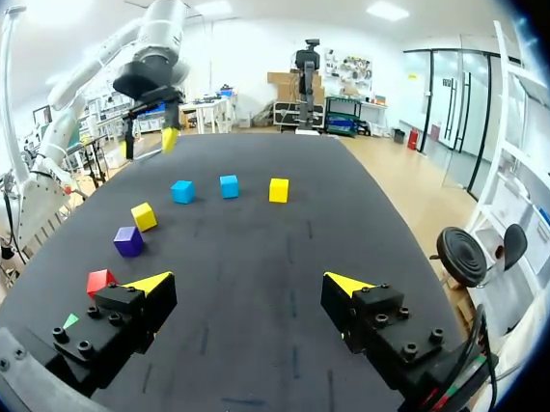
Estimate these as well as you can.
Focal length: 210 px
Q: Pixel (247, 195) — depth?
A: Approx. 14.3 inches.
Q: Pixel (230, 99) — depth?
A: Approx. 121.4 inches.
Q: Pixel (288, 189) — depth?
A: Approx. 15.2 inches.
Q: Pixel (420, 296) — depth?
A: Approx. 7.4 inches.
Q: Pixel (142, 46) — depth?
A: Approx. 8.7 inches.
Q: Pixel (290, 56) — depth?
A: Approx. 132.9 inches.
